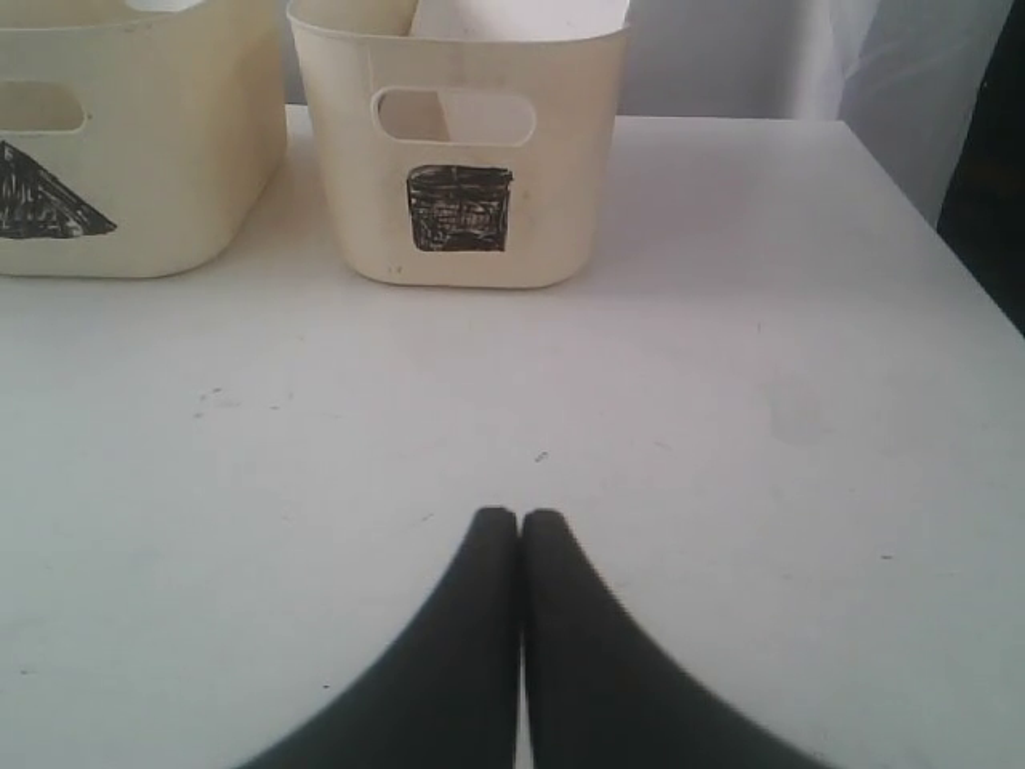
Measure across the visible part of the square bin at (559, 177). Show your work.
Physical span ≈ 15.2 cm
Edges: (317, 144), (609, 144)
Apparent span = 609 − 317 = 292 px
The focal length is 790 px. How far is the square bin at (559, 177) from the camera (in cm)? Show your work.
Depth = focal length × physical span ÷ apparent span = 790 × 15.2 ÷ 292 = 41.1 cm
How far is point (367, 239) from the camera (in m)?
0.44
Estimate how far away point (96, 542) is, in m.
0.31
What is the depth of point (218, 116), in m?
0.46
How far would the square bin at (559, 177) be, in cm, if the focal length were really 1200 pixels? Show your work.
Depth = focal length × physical span ÷ apparent span = 1200 × 15.2 ÷ 292 = 62.5 cm
